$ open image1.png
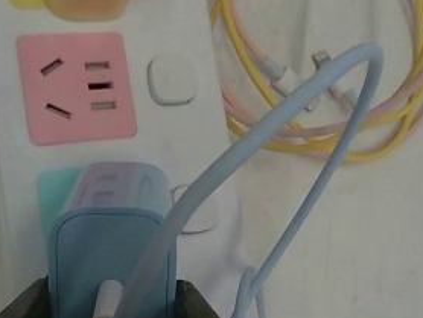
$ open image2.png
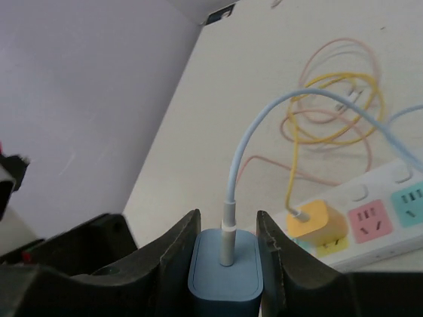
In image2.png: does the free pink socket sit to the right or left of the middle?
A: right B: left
A
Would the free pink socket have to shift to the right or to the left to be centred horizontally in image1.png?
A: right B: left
A
